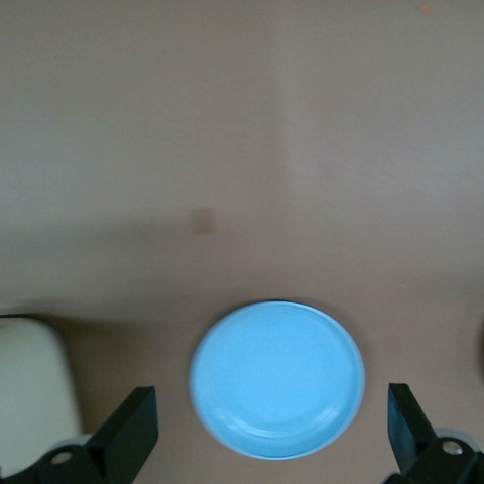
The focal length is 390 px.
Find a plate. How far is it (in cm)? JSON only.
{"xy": [277, 372], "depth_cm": 47.4}
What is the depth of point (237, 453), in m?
0.49
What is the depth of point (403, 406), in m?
0.13
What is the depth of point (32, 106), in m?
0.42
